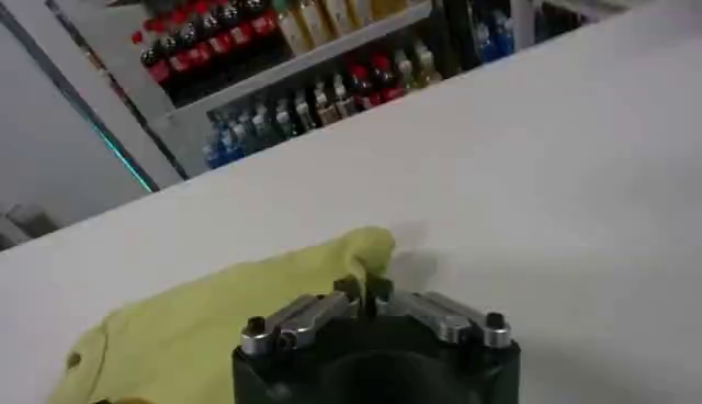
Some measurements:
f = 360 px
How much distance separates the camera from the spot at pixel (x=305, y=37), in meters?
1.09 meters
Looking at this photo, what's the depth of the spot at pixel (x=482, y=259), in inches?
9 inches
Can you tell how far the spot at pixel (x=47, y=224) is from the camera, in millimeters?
2093 millimeters
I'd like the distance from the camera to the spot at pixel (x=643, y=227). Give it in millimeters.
211 millimeters
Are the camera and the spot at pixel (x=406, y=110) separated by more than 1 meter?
no
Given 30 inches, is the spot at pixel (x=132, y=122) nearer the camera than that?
no
